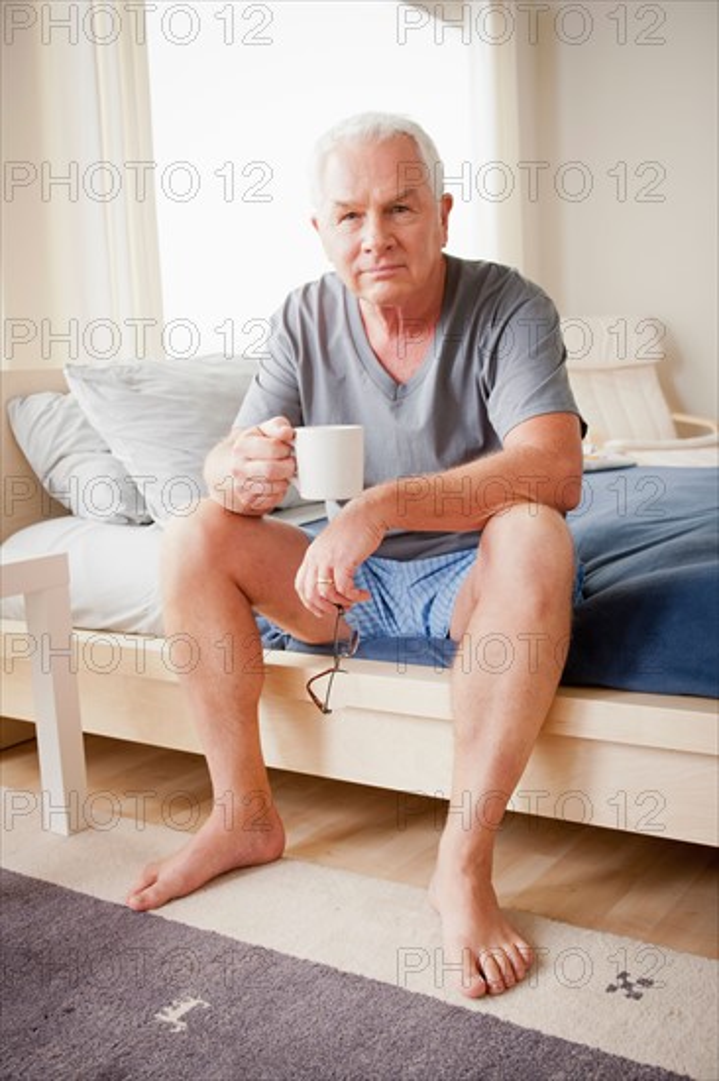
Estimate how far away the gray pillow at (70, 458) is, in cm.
222.3
